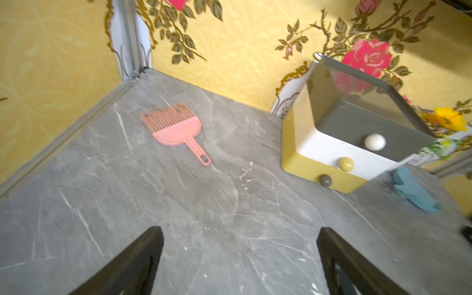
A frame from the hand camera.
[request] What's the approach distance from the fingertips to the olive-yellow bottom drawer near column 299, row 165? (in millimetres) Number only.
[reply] 278
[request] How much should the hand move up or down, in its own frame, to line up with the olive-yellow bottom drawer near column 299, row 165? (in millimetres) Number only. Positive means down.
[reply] 142
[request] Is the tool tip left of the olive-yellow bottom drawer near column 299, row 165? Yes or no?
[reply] Yes.
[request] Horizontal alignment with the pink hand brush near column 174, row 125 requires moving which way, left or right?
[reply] left
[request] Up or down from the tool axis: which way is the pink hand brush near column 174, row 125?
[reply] down
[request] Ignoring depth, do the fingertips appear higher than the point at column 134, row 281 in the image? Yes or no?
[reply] Yes.
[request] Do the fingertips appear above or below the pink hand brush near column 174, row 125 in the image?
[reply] Below.
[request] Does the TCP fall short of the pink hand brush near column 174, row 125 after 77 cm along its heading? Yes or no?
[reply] No.
